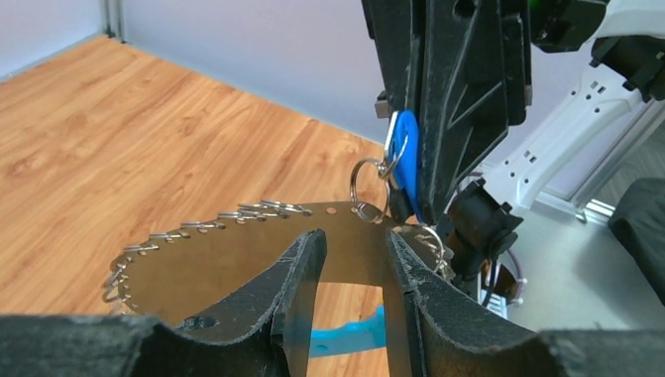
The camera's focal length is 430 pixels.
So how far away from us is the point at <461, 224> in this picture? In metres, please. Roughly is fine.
0.56
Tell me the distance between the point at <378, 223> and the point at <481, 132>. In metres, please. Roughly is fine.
0.07
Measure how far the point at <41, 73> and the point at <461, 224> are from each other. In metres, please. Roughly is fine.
0.71
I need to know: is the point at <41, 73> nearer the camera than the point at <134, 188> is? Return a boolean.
false
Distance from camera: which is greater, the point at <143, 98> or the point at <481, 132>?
point at <143, 98>
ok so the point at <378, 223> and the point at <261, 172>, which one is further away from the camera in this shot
point at <261, 172>
